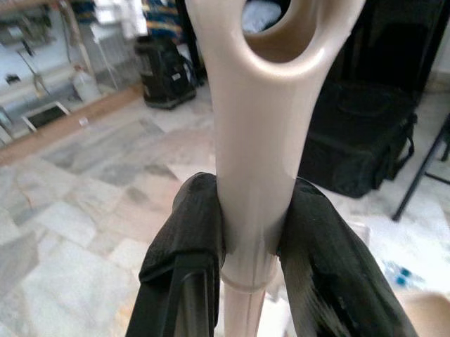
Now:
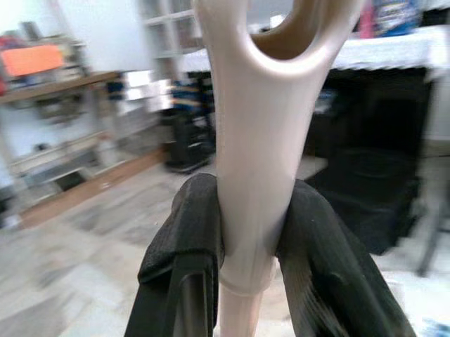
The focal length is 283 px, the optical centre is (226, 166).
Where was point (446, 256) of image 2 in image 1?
[423, 200]
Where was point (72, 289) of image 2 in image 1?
[47, 226]
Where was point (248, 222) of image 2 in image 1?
moved
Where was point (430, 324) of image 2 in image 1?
[393, 267]
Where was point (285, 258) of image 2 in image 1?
on the gripper
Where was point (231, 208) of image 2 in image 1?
moved
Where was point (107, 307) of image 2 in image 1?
[80, 244]
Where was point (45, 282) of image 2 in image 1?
[21, 219]
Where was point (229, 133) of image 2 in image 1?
moved
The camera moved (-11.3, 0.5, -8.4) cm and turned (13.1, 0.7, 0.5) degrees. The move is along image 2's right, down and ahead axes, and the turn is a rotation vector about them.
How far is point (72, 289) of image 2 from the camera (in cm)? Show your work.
Same point in image 1: (47, 226)
Lens distortion: small
Corrected for the turn = (47, 226) rotated by (-13.1, -0.7, -0.5) degrees = (28, 301)
Parallax in x = 28 - 72 = -44 px
Pixels from centre = 28 - 226 = -198 px
Depth = (focal length × move right - pixels from centre × move ahead) / parallax = (283 × (-11.3) - (-198) × (-8.4)) / (-44) = (-3197.9 - 1663.2) / (-44) = -4861.1 / (-44) = 110.5 cm
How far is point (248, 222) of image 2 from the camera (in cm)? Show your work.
Same point in image 1: it moved, so can't triangulate
Estimated depth ≈ 7.7 cm
